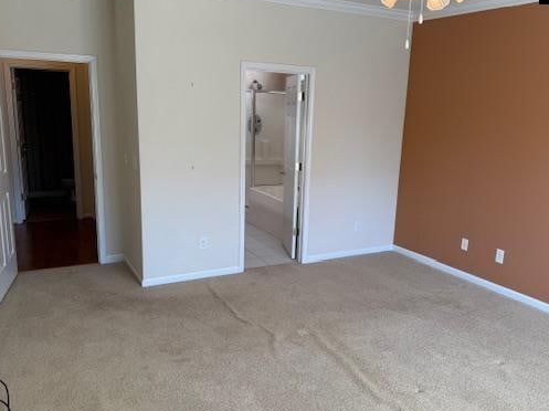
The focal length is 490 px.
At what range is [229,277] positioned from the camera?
4.61 metres

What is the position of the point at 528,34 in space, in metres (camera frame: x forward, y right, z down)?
(3.93, 2.08, -1.40)

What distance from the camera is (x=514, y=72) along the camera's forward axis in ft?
13.4

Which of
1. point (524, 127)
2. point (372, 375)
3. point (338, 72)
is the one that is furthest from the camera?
point (338, 72)

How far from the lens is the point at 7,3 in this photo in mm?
4080

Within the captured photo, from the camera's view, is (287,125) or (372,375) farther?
(287,125)

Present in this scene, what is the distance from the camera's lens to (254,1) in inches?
168

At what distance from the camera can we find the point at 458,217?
469 cm

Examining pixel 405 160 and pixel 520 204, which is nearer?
pixel 520 204

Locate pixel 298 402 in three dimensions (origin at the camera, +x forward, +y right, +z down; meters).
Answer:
(2.68, 0.14, 1.10)

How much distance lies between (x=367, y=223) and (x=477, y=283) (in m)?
1.35

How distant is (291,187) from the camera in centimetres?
518

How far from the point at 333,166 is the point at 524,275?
6.76ft

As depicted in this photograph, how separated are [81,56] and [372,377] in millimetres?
3648

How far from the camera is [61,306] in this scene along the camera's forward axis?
12.7ft

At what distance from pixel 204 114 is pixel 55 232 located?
2.93m

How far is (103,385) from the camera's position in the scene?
9.27ft

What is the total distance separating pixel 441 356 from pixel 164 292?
2.32 meters

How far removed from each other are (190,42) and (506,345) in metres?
3.40

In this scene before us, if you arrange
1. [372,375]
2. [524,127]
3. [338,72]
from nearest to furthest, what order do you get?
[372,375]
[524,127]
[338,72]

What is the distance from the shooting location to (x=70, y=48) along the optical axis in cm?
436

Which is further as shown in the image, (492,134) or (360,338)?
(492,134)

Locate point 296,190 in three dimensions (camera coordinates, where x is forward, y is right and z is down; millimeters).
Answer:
(5022, 231, -154)
